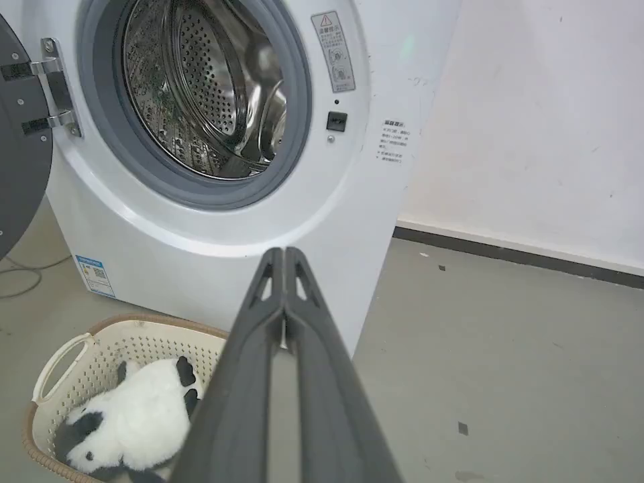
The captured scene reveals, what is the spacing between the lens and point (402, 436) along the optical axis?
592 millimetres

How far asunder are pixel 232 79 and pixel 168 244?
1.450 feet

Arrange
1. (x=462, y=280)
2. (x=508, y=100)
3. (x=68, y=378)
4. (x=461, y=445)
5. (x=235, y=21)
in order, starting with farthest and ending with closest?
(x=462, y=280), (x=508, y=100), (x=235, y=21), (x=461, y=445), (x=68, y=378)

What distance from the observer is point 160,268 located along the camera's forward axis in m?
0.594

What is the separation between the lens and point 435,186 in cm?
94.1

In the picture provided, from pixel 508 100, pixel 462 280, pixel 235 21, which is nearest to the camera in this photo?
pixel 235 21

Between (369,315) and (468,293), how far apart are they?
11.27 inches

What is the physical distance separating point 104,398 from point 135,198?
1.054 feet

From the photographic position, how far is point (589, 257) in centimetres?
98.0

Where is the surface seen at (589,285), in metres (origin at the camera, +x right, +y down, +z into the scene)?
(0.736, 0.121, 0.986)

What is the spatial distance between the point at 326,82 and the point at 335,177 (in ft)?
0.384

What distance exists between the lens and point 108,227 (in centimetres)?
55.8

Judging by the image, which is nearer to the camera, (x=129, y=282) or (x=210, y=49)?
(x=129, y=282)

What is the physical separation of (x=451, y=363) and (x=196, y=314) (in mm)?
542

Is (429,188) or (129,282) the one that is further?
(429,188)

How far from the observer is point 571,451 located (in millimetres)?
611

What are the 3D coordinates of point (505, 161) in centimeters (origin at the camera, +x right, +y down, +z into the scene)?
(45.1, -19.9, 87.1)

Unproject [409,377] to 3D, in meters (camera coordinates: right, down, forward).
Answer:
(0.174, 0.273, 0.686)

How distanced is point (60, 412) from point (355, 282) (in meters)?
0.480

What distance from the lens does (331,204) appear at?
0.456 metres

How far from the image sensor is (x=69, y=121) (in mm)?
452

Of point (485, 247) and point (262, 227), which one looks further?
point (485, 247)

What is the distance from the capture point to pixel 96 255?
0.615 m
